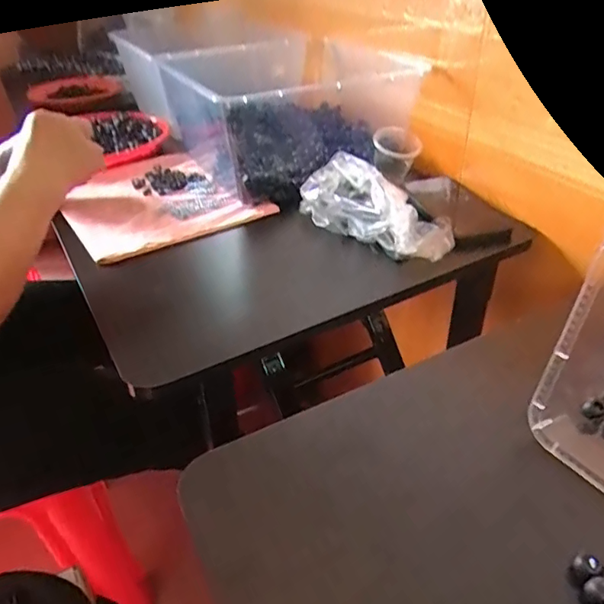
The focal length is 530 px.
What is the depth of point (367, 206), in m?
0.582
